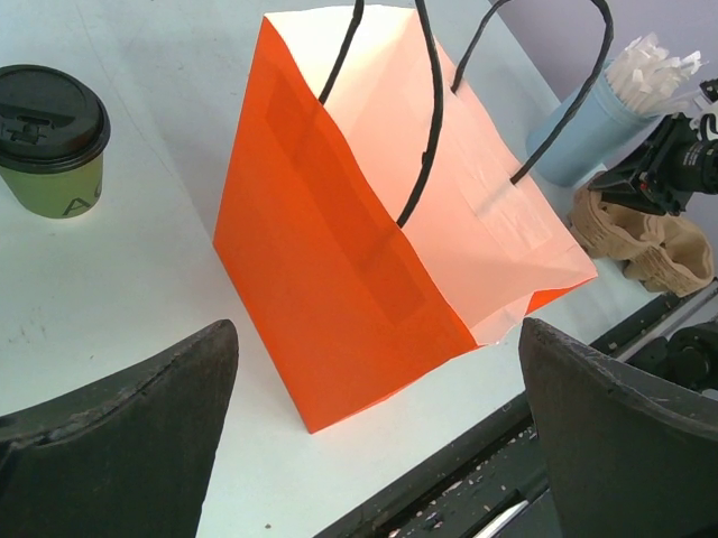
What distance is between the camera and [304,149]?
0.901 feet

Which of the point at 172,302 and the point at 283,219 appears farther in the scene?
the point at 172,302

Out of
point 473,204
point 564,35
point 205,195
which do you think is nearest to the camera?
point 473,204

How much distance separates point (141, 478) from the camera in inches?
3.61

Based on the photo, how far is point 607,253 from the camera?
0.632 m

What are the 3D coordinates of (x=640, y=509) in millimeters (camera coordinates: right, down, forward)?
(47, 40, 77)

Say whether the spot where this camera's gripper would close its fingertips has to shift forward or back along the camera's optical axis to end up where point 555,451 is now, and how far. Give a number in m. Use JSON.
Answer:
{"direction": "back", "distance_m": 0.034}

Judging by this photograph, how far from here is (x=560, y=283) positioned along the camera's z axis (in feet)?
0.849

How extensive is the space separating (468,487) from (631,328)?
0.351m

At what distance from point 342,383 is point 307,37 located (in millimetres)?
226

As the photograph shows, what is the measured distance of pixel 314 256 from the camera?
0.310 meters

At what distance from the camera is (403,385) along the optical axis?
0.925 feet

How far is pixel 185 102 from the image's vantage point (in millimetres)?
542

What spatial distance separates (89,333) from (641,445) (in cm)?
43.3

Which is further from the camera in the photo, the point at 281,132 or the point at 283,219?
the point at 283,219

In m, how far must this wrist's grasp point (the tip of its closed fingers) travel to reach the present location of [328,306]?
0.172

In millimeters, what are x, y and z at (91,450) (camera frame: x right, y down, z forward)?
(-42, 28, 76)

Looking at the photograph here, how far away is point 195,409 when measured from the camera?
11.7 cm

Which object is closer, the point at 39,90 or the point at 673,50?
the point at 39,90

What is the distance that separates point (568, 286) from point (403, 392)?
0.883 ft

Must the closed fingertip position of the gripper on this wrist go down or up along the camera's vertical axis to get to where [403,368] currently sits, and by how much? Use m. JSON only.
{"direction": "down", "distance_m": 0.039}

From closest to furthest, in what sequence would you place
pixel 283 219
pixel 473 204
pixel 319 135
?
pixel 319 135
pixel 473 204
pixel 283 219

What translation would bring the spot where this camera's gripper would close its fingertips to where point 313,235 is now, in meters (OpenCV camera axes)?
(-0.034, -0.039, 0.152)

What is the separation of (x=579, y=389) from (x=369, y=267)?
0.168 meters

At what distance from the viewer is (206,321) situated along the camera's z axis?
0.451m

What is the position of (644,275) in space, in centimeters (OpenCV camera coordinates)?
(40.6, 0.9, 66.3)

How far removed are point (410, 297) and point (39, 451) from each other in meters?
0.192
